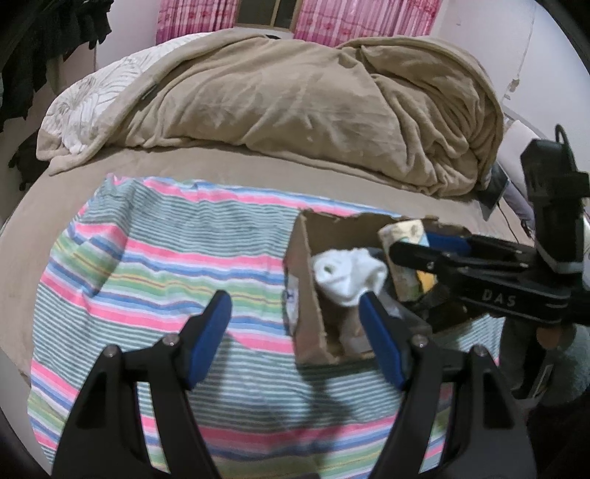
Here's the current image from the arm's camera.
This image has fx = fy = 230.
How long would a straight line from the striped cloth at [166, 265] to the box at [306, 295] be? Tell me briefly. Close to 15.6cm.
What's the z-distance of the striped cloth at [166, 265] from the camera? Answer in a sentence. I'd estimate 21.4cm.
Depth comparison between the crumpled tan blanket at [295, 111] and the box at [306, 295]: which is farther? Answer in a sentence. It would be the crumpled tan blanket.
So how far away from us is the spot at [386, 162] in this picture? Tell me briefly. About 41.9cm from the camera.
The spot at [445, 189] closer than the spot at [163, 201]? No
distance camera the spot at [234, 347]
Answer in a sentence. Its depth is about 15.1cm.
